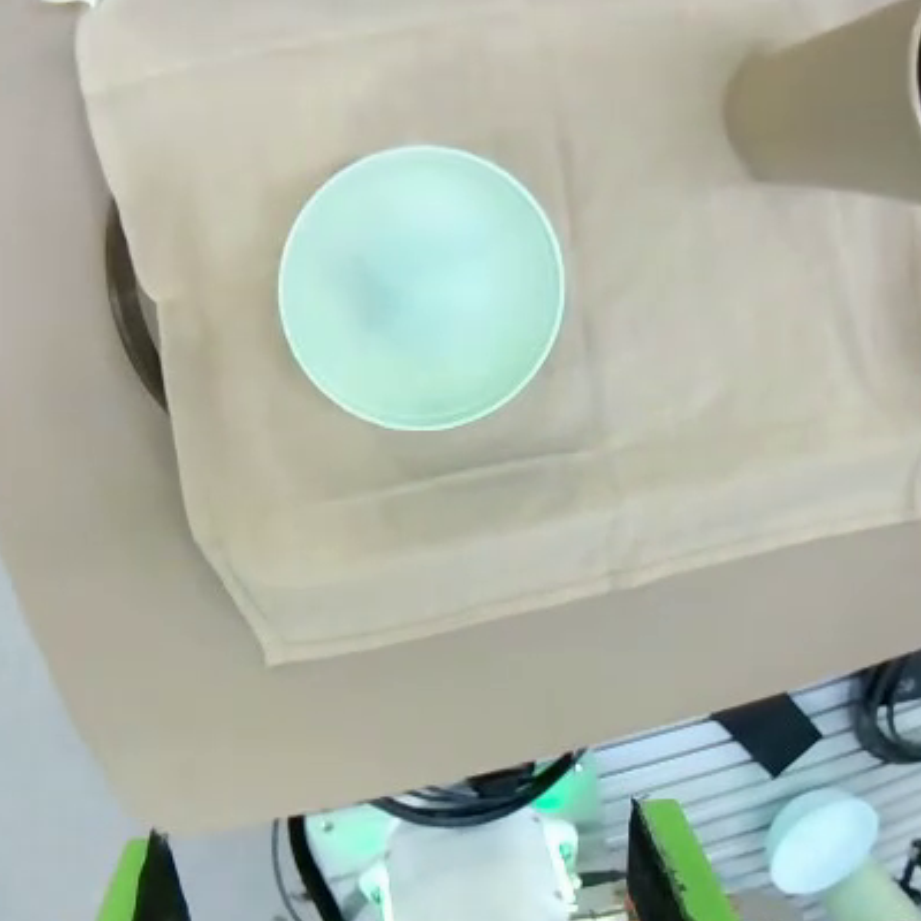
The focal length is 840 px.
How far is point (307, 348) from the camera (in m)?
0.324
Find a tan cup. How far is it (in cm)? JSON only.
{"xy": [917, 102], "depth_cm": 20.7}
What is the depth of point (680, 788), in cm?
70.2
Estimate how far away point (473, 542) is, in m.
0.400
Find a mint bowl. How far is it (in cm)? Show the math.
Location: (422, 286)
Endpoints: (277, 287), (562, 287)
Apparent size = 562 − 277 = 285 px
Physical size ≈ 11.6 cm
Distance = focal length × physical size / apparent size = 840 × 11.6 / 285 = 34.2 cm
